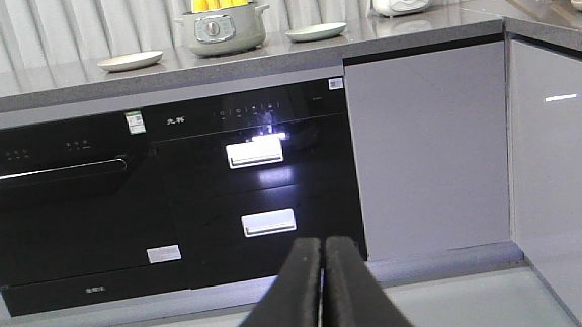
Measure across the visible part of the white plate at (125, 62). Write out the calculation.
Real size ≈ 17.8 cm
Opposite edges: (100, 66), (160, 57)
Size in the image = √((160 − 100)² + (66 − 57)²) = 61 px
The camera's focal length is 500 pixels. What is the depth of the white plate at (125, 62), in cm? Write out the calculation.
Depth = focal length × real size ÷ size in the image = 500 × 17.8 ÷ 61 = 145.9 cm
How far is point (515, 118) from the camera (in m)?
1.446
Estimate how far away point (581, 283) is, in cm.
119.9
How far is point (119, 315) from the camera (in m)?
1.702
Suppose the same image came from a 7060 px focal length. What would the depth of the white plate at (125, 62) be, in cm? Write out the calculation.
Depth = focal length × real size ÷ size in the image = 7060 × 17.8 ÷ 61 = 2060.1 cm
